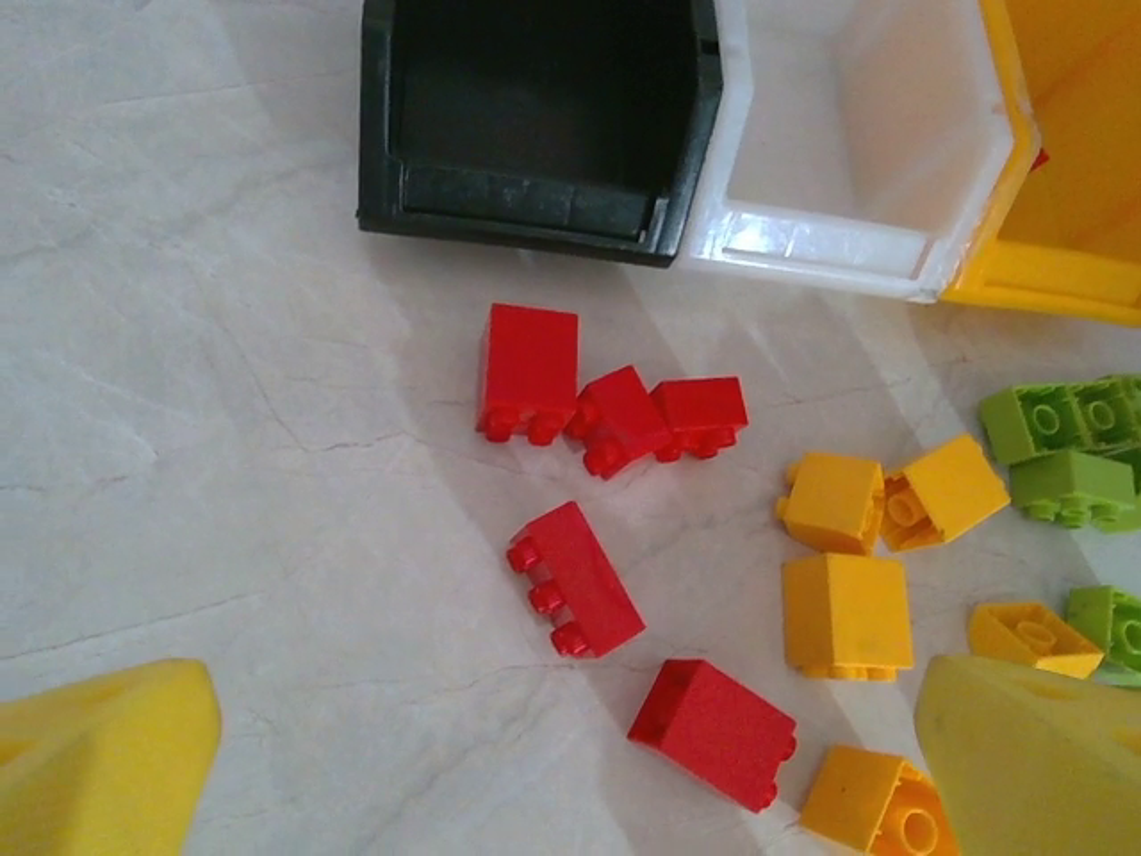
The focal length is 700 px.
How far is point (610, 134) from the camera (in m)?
0.32
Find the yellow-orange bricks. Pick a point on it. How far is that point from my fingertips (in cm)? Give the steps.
Where the fingertips would meet: pixel (566, 695), depth ~ 9.3 cm
Yellow-orange bricks: pixel (847, 616), depth ~ 24.2 cm
Forward = object depth - fingertip depth = 24.2 - 9.3 = 14.9 cm
Right of the fingertips ~ 9.9 cm
Down from the fingertips ~ 3.0 cm
Straight-line distance = sqrt(forward**2 + right**2 + down**2) = sqrt(14.9**2 + 9.9**2 + 3.0**2) = 18.1 cm
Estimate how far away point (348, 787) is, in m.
0.22
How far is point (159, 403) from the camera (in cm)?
24.0
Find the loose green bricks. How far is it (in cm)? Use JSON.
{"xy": [1070, 485], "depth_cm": 28.5}
